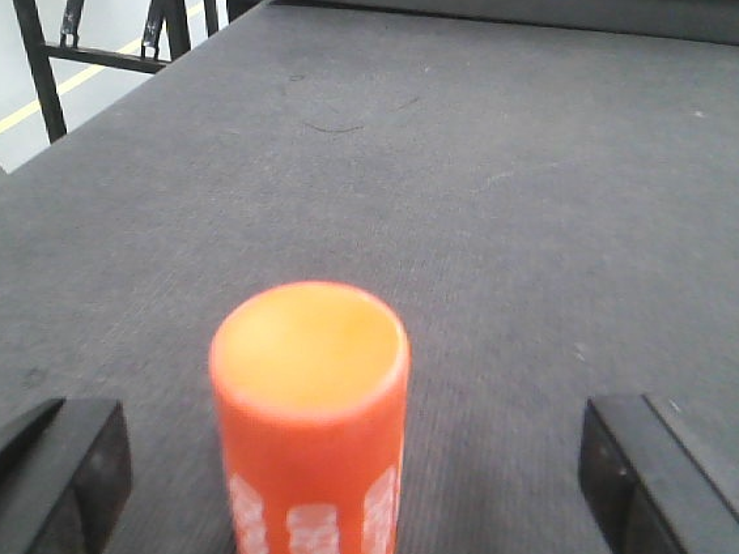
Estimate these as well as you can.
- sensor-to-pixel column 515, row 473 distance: 20.9 centimetres
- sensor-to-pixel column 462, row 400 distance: 23.1 centimetres
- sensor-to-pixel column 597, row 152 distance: 38.8 centimetres
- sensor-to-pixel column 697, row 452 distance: 9.7 centimetres
